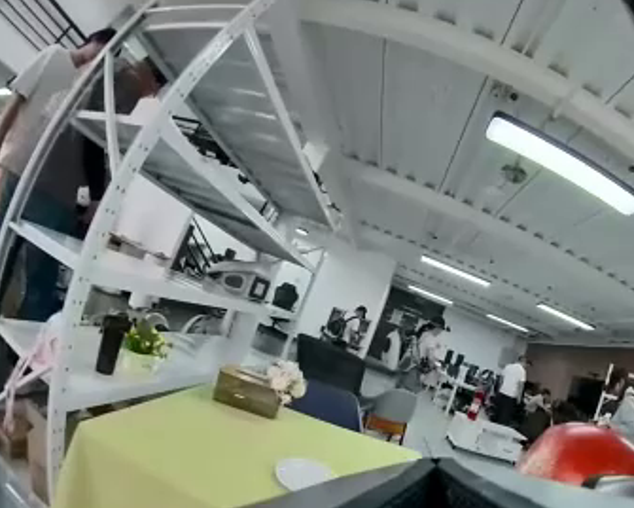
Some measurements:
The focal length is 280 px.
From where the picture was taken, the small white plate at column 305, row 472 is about 0.564 metres away.
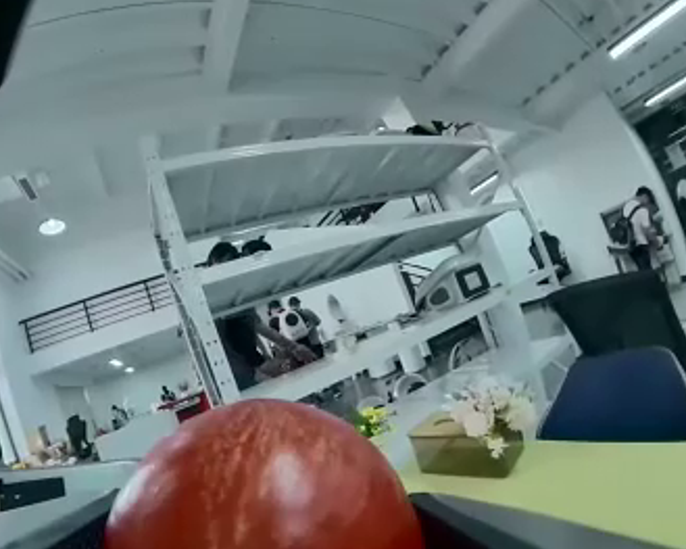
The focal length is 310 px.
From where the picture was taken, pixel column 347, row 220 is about 7.998 metres away.
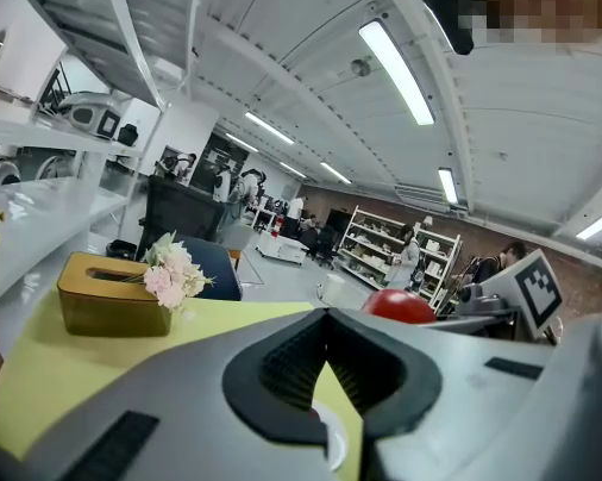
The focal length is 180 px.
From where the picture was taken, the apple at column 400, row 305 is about 0.144 metres away.
